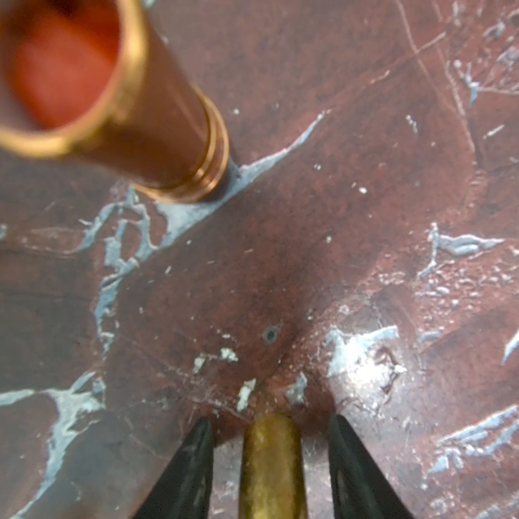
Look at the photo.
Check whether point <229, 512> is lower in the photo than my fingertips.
Yes.

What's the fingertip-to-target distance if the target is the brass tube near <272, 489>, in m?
The distance from the fingertips to the brass tube near <272, 489> is 0.018 meters.

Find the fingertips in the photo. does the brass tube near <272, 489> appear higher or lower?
The brass tube near <272, 489> is lower in the photo.

